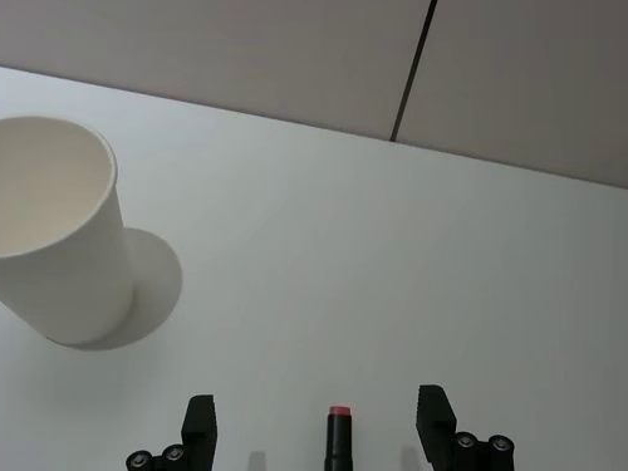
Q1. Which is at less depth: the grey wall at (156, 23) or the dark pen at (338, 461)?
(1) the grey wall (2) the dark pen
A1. 2

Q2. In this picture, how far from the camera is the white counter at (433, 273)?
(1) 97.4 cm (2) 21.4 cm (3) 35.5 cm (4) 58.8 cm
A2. 3

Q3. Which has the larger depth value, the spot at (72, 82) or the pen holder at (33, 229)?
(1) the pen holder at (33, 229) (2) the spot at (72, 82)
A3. 2

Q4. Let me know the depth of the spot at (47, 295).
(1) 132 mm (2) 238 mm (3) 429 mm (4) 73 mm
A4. 2

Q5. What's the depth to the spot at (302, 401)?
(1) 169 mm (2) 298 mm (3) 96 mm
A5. 2

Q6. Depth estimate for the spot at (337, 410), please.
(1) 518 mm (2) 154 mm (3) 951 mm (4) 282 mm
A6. 4

